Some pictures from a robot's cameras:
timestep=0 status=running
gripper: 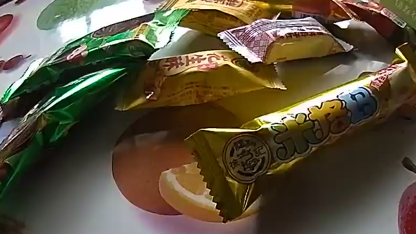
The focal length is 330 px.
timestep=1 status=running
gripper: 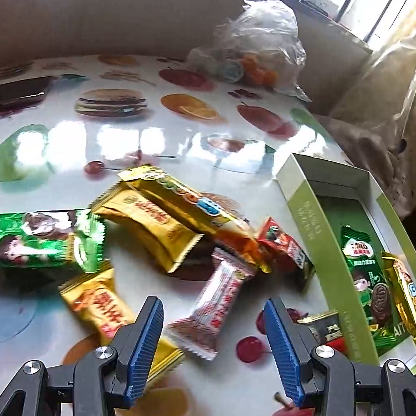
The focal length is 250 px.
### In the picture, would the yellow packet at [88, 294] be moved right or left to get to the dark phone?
left

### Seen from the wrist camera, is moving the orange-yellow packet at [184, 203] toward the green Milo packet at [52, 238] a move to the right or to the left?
left

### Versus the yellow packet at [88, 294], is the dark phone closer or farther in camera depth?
farther

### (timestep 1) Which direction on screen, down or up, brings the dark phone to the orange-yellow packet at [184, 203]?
down

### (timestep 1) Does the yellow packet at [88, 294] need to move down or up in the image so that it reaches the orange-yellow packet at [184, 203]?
up

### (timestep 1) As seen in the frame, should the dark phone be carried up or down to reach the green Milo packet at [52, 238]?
down

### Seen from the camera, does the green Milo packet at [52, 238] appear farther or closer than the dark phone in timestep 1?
closer

